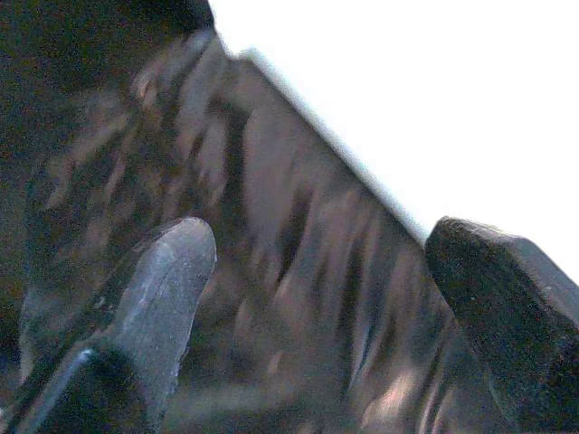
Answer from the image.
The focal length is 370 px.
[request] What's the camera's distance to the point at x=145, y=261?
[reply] 7.1 centimetres.
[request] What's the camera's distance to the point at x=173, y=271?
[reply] 7.5 centimetres.
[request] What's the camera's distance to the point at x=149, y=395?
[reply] 6.6 centimetres.
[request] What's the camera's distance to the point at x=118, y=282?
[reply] 6.6 centimetres.
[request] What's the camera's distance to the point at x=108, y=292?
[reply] 6.4 centimetres.
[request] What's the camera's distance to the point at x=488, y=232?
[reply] 8.0 centimetres.
